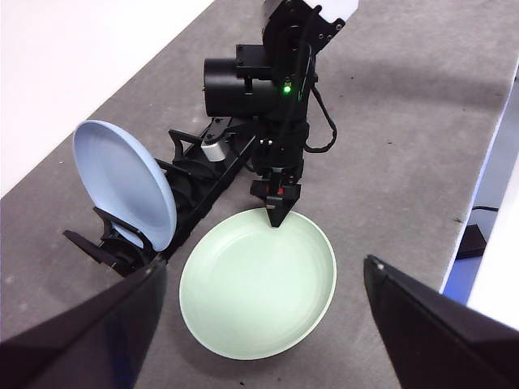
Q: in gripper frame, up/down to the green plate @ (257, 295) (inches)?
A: 8.2 inches down
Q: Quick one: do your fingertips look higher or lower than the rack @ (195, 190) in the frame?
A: lower
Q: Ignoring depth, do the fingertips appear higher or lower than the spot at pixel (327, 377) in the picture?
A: higher
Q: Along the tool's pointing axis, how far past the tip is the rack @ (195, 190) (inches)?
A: 16.1 inches
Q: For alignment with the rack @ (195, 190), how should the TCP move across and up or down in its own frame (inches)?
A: 4.2 inches left; 4.6 inches down
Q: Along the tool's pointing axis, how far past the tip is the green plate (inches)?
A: 10.8 inches
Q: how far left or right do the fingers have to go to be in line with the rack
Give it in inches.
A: 4.2 inches left
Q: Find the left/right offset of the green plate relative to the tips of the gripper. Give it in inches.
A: 0.4 inches left
